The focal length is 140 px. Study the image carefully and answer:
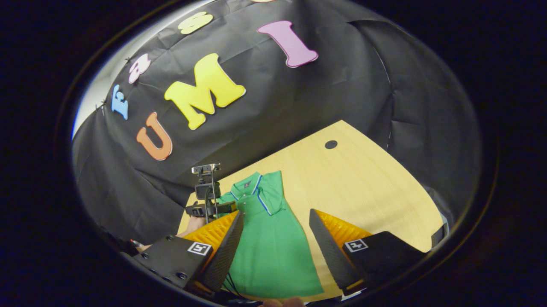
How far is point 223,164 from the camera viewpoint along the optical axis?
73.1cm

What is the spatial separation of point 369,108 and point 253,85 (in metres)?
0.601

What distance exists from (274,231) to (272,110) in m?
0.538

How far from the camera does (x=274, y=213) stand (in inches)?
16.10

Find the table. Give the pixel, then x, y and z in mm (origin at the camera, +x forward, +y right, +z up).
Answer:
(367, 187), at (314, 265, -99)

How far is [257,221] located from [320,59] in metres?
0.776

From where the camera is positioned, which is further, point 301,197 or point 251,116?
point 251,116

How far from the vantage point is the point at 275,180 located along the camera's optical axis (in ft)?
1.752

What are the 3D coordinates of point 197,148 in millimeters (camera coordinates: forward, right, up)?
(661, -418, 52)

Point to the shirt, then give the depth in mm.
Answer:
[269, 243], 328 mm

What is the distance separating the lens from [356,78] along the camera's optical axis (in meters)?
0.467

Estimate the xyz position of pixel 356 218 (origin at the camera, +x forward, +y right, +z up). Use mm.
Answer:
(268, 208, -178)

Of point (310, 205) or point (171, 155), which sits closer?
point (310, 205)

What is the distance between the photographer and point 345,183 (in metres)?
0.369

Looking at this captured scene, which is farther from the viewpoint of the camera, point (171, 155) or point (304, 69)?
point (171, 155)

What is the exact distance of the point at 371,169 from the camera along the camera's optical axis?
0.347 meters

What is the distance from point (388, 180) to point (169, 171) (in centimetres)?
112.8

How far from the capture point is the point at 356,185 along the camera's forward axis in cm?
34.2

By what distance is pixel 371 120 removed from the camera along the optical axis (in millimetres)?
600
